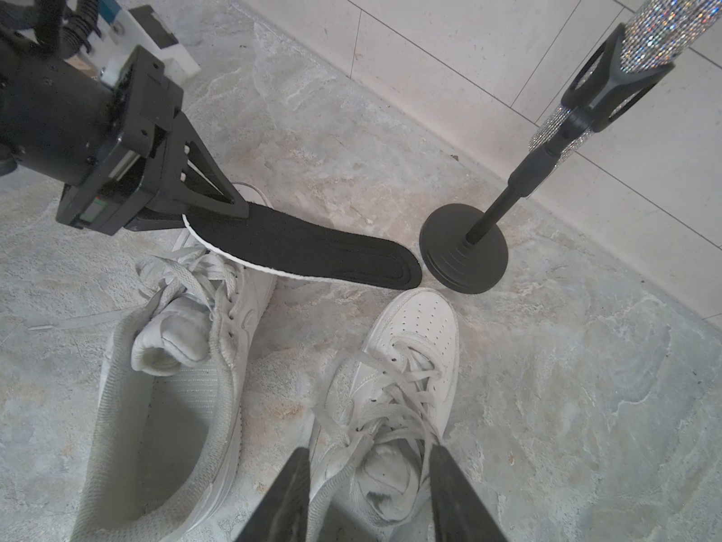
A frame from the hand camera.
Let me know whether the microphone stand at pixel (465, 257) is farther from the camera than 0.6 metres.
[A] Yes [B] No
[B]
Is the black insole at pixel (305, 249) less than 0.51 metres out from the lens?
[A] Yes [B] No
[A]
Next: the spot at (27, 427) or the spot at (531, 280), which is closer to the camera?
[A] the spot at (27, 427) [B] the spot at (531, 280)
[A]
